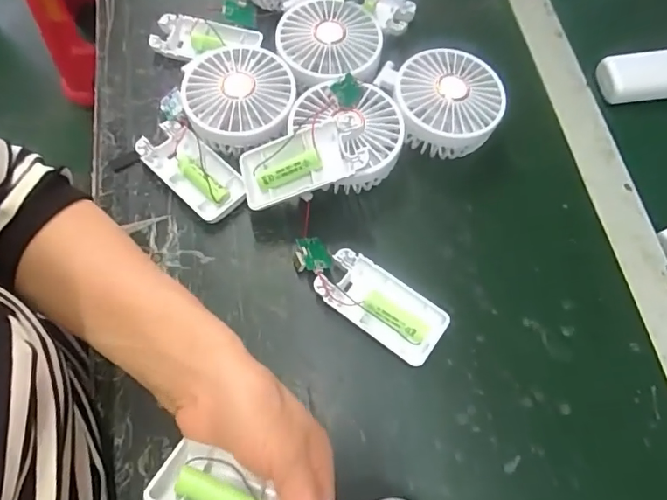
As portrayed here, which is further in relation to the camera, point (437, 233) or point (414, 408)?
point (437, 233)

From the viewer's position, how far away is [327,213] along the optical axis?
0.379 m

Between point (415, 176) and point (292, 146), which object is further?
point (415, 176)

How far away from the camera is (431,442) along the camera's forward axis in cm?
32.5

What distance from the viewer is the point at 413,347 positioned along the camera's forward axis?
13.13 inches

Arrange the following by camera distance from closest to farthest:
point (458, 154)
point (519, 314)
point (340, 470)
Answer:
point (340, 470)
point (519, 314)
point (458, 154)

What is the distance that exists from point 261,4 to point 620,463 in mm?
469

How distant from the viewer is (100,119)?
1.357ft

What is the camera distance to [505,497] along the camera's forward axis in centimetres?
31.5

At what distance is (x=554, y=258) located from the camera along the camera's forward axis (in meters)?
0.379

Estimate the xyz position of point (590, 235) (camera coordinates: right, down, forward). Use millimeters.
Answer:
(205, -12, 388)

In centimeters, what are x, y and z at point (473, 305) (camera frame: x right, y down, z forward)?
(10.4, 4.1, 36.1)

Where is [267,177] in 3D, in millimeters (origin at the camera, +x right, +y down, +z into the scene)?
(-47, -52, 345)

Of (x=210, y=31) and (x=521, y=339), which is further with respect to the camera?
(x=210, y=31)

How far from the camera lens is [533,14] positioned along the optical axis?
1.590 feet

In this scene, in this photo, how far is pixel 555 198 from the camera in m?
0.397

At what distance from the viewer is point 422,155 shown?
404 millimetres

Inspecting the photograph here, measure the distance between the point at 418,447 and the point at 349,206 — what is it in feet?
0.596

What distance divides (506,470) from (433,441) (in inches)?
1.98

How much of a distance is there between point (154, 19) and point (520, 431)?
46.0cm

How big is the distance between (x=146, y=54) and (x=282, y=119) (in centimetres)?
17.0

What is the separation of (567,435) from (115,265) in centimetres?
31.4

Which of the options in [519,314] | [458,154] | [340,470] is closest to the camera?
[340,470]
